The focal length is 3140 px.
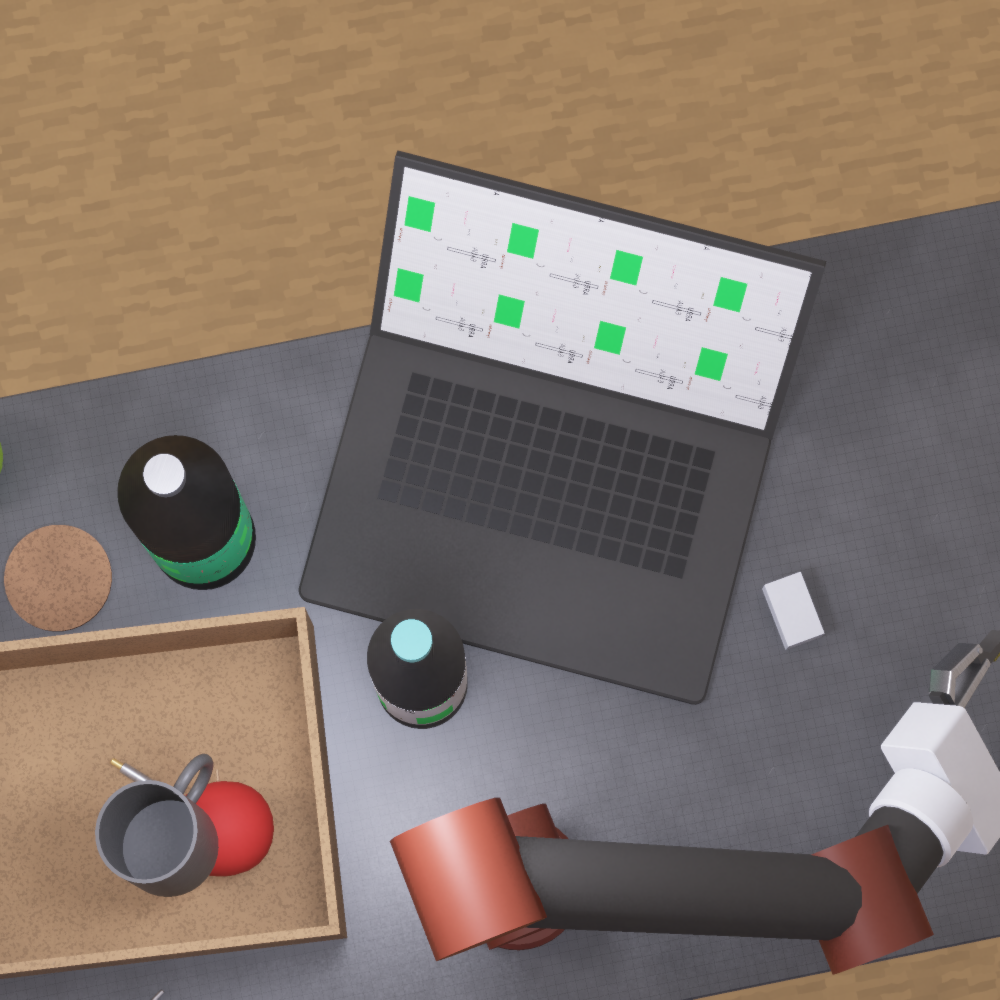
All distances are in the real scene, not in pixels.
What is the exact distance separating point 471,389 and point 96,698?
405 millimetres

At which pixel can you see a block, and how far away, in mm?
(793, 610), 2597 mm

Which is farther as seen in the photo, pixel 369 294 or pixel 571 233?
pixel 369 294

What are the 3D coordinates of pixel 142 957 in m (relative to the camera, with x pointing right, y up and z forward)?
(-0.280, -0.358, 2.462)

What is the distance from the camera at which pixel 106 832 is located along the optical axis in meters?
2.445

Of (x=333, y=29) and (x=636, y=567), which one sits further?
(x=333, y=29)

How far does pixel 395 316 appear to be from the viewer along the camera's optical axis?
2.625 m

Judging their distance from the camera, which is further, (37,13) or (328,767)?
(37,13)

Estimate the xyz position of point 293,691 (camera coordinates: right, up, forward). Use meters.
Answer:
(-0.171, -0.159, 2.609)

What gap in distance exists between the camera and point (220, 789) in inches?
99.48

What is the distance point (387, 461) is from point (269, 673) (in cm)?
20.3

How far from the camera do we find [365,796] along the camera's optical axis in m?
2.597

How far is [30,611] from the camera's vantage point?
261.9cm

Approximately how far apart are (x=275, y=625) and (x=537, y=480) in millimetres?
260

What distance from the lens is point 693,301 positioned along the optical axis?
2529 mm

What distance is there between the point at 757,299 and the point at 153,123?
51.51 inches

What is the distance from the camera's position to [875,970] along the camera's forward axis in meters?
3.475

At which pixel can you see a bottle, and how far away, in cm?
[418,668], 236.8 cm

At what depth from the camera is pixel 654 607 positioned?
8.566 feet
